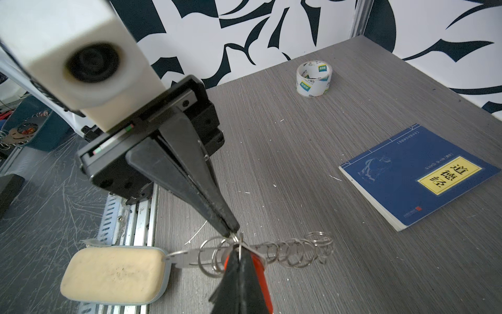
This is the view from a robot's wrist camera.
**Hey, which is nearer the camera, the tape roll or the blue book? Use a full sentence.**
In the comparison between the tape roll and the blue book, the closer to the camera is the blue book.

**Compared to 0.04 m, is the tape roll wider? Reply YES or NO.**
YES

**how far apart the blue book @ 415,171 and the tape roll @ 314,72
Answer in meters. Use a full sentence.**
The segment joining the blue book @ 415,171 and the tape roll @ 314,72 has a length of 0.332 m.

